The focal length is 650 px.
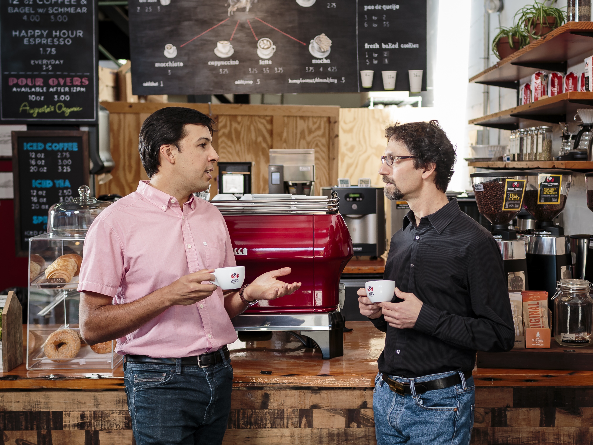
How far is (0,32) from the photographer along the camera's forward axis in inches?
158

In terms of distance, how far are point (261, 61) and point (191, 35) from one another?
1.52ft

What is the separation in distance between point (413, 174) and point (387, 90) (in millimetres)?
2530

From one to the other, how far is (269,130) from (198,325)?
12.5 ft

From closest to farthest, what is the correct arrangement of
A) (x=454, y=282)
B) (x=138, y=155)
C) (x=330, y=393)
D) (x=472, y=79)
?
1. (x=454, y=282)
2. (x=330, y=393)
3. (x=472, y=79)
4. (x=138, y=155)

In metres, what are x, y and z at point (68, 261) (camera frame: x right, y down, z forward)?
(-0.76, 0.13, 2.20)

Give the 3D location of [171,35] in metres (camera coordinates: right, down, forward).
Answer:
(-0.78, -1.17, 4.09)

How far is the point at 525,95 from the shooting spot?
3.53m

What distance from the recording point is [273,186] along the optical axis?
3.64m

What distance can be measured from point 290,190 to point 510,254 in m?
1.64

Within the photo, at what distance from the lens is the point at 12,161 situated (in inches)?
202

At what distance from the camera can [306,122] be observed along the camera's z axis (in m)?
5.48

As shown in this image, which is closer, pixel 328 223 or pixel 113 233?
pixel 113 233

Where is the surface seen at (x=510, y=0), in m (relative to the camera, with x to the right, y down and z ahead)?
(1.41, -1.45, 4.23)

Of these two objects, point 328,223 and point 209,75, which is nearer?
point 328,223

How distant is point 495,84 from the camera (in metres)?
3.95

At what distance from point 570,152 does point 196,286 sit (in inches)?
75.7

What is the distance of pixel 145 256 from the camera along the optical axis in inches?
67.9

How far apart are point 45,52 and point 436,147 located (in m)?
3.11

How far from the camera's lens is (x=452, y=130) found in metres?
5.93

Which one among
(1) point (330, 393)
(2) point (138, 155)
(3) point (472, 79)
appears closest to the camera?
(1) point (330, 393)

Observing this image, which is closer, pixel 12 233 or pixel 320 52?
pixel 320 52

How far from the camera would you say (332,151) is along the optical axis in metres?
5.51
